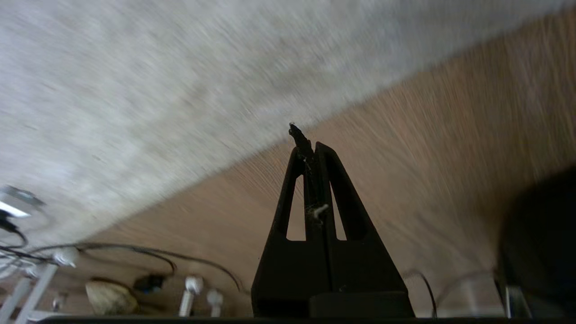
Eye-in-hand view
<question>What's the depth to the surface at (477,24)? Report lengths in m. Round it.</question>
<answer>0.25 meters</answer>
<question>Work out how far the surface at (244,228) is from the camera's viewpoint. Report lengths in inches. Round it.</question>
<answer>24 inches</answer>
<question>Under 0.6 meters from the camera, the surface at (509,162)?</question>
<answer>yes</answer>
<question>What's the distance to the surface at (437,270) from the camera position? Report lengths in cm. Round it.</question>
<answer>72 centimeters</answer>
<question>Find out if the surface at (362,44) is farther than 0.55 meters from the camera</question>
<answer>no</answer>
